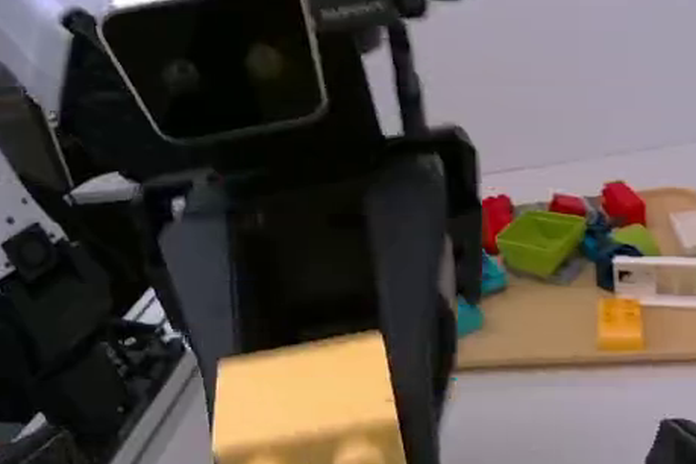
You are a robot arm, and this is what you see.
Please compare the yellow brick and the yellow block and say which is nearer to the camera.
The yellow block.
